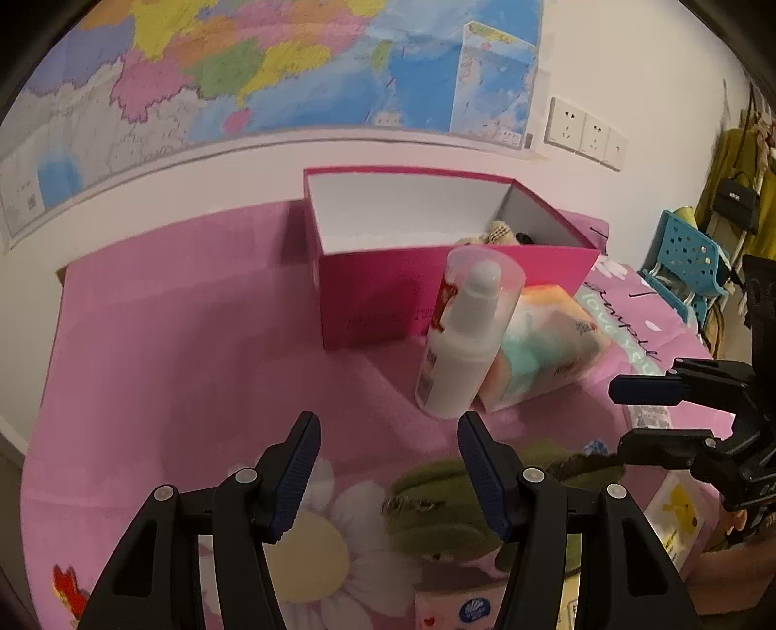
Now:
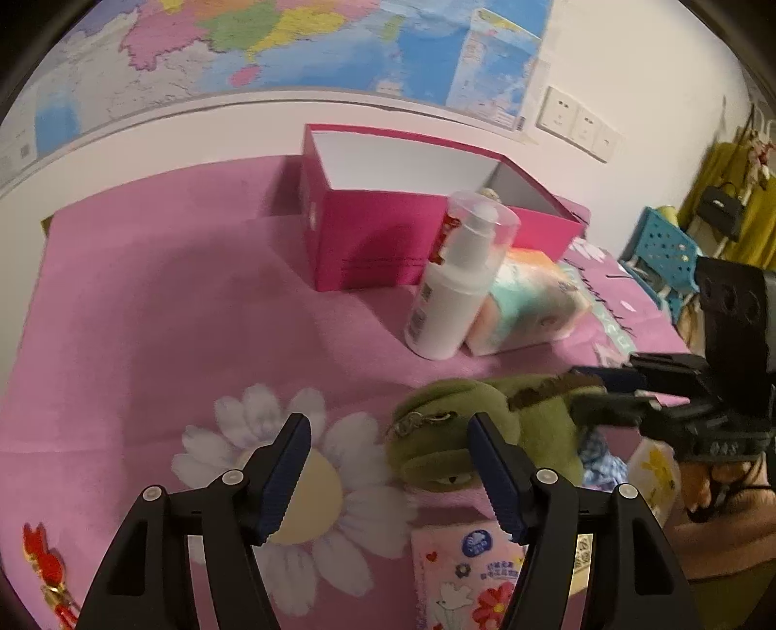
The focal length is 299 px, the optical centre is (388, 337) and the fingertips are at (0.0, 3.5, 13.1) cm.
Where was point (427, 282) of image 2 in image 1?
[431, 348]
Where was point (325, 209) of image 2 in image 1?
[322, 275]
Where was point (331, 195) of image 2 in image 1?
[324, 259]
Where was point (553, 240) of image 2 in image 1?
[570, 272]
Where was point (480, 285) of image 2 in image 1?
[487, 349]
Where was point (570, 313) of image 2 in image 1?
[588, 356]
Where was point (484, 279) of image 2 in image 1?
[492, 339]
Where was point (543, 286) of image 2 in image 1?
[559, 332]
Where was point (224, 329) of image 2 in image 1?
[235, 396]
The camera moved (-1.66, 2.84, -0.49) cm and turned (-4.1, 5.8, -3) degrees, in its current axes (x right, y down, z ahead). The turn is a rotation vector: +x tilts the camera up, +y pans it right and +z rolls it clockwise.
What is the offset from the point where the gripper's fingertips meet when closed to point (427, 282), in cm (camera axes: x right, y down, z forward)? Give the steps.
Match in image 1: (431, 348)
Lens distortion: small
With the camera's turn undone = (431, 348) rotated by (4.1, -5.8, 3) degrees = (400, 328)
Parallax in y = 328 - 282 = 46 px
Pixels from centre = 328 - 337 = -9 px
Depth = (focal length * move down - pixels from centre * move ahead) / parallax = (299 * 2.84 - (-9) * (-0.49)) / 46 = (849.16 - 4.41) / 46 = 844.75 / 46 = 18.4 cm
Right of the camera = (x - centre x) * depth / focal length = (427 - 388) * 18.4 / 299 = 2.4 cm
Down from the camera = (y - centre y) * depth / focal length = (282 - 337) * 18.4 / 299 = -3.4 cm
Offset = (right, down, depth) - fingertips = (2.4, -3.4, 18.4) - (0.0, 3.5, 13.1) = (2.4, -6.9, 5.3) cm
Would closing now pinch that exact spot? no
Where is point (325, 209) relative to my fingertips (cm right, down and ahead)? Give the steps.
Match in image 1: (322, 275)
Lens distortion: too large to triangulate
Estimated depth: about 18.1 cm
Right of the camera: about -4.2 cm
Down from the camera: about -8.4 cm
Offset = (right, down, depth) - fingertips = (-4.2, -8.4, 18.1) - (0.0, 3.5, 13.1) = (-4.2, -11.9, 5.0) cm
Would closing now pinch that exact spot? no
